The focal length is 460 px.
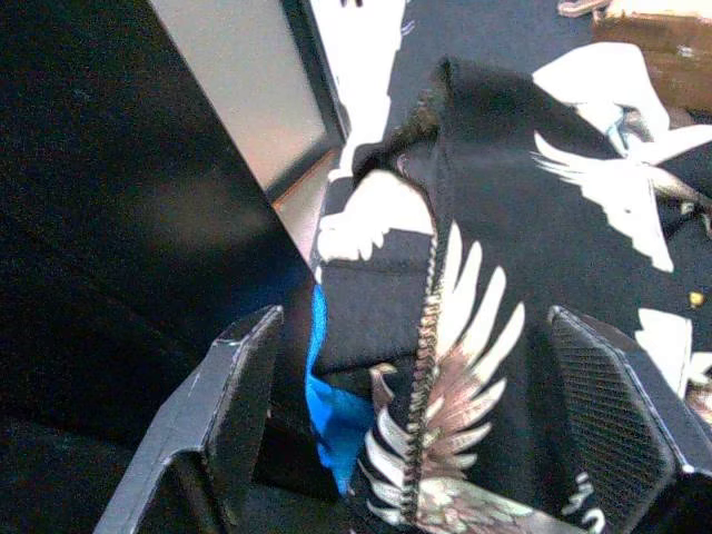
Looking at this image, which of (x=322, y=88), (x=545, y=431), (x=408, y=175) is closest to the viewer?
(x=545, y=431)

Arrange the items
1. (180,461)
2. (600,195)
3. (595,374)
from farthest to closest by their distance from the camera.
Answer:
(600,195)
(595,374)
(180,461)

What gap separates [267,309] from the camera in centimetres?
11.1

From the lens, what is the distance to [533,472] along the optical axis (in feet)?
0.379

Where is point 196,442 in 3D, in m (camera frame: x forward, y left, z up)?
(0.069, 0.025, -0.026)

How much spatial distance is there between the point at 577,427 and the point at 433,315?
4.6cm

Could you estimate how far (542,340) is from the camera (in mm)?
120

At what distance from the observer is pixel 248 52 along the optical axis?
0.778 metres

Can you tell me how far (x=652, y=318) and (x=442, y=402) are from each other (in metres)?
0.061

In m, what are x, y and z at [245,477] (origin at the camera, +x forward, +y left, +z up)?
(0.082, 0.021, -0.037)

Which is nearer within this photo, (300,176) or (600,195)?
(600,195)

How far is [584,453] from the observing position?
0.300ft

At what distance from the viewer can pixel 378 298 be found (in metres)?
0.156

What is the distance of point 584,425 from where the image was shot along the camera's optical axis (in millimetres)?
93

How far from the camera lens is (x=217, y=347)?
89mm

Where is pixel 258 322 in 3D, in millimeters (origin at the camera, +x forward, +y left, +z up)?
(103, 23, -12)

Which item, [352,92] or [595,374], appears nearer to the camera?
[595,374]

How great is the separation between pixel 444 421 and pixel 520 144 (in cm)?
10.3

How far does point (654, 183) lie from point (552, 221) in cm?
4.5

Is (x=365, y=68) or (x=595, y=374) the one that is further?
(x=365, y=68)

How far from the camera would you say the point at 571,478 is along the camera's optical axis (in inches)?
4.21

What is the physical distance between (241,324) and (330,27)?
3.062 feet

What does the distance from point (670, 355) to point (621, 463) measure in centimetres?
5.4
